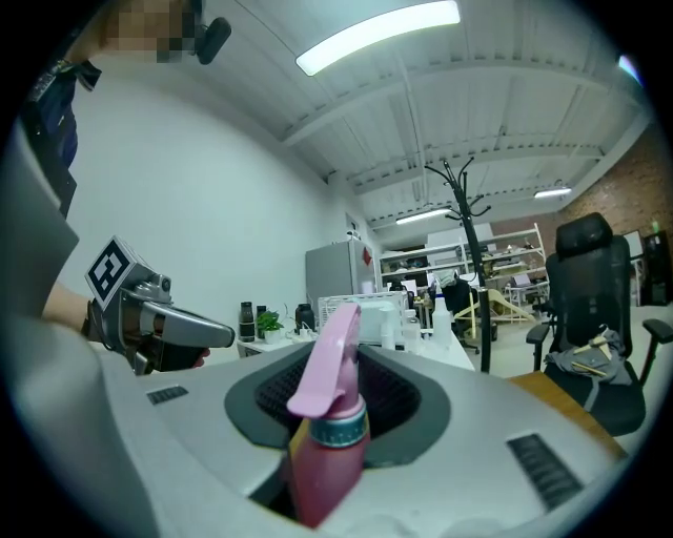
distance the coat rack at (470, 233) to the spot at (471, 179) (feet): 9
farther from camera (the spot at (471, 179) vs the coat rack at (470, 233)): spot at (471, 179)
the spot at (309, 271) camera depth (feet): 5
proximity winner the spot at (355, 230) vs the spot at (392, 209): spot at (355, 230)
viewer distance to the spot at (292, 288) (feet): 5
